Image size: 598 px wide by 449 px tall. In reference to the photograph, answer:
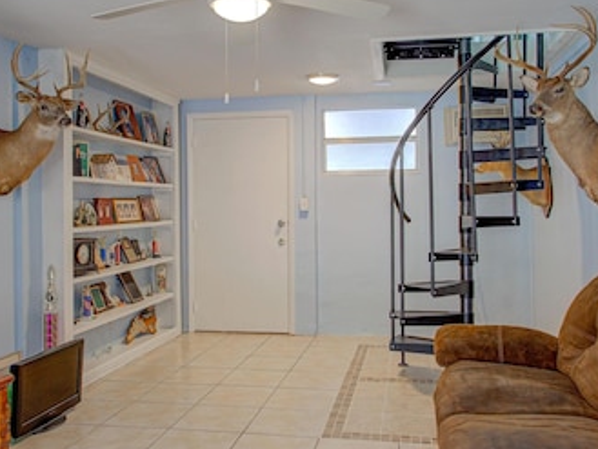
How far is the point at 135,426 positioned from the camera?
11.0 ft

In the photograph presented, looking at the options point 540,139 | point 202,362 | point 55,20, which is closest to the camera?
point 55,20

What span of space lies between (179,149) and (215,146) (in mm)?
365

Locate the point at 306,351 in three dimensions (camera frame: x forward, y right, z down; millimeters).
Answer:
(4953, 65, 1087)

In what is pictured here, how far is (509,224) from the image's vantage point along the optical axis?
12.2ft

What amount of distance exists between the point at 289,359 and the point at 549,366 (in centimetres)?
230

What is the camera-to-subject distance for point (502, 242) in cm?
505

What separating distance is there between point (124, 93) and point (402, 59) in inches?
96.0

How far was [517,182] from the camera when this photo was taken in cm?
367

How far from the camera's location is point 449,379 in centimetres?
267

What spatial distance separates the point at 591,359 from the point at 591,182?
1.04 metres

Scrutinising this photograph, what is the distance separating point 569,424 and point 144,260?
151 inches

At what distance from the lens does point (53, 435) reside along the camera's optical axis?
3.25 metres

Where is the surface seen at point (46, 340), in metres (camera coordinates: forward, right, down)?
(3.72, -1.62, 0.74)

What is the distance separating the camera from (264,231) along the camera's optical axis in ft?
18.4

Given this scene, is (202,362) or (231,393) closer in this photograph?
(231,393)

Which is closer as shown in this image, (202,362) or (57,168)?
(57,168)

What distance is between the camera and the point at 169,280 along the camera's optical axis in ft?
18.3

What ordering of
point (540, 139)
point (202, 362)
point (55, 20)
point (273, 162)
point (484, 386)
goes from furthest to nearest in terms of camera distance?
1. point (273, 162)
2. point (202, 362)
3. point (540, 139)
4. point (55, 20)
5. point (484, 386)

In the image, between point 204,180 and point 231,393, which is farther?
point 204,180

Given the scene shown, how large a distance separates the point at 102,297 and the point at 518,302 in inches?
139

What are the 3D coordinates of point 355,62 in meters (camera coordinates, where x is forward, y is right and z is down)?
(4.22, 0.42, -1.22)

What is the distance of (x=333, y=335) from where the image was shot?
5.50 metres
